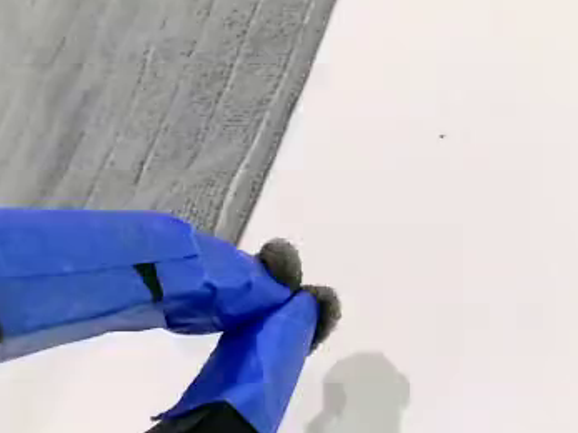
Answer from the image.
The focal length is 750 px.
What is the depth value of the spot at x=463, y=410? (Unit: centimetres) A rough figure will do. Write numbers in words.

Fifteen centimetres

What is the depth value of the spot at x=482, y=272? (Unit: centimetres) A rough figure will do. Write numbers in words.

Sixteen centimetres

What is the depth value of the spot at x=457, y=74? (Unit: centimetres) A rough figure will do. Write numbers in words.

Eighteen centimetres

